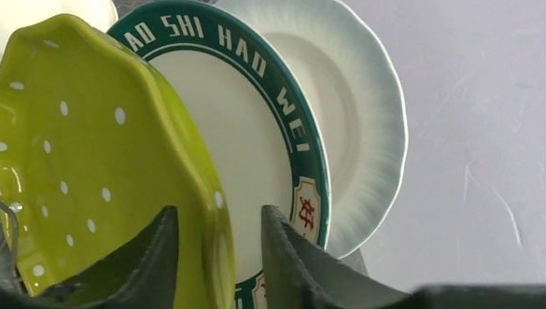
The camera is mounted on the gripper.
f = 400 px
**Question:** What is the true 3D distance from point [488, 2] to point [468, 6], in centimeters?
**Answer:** Approximately 2 centimeters.

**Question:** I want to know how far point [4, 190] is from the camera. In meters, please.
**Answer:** That's 0.24 meters.

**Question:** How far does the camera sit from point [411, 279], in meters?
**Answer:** Depth: 0.55 meters.

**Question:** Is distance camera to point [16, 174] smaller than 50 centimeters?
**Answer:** Yes

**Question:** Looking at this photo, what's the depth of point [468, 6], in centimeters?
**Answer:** Roughly 46 centimeters from the viewpoint.

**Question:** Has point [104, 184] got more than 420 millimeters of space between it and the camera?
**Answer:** No

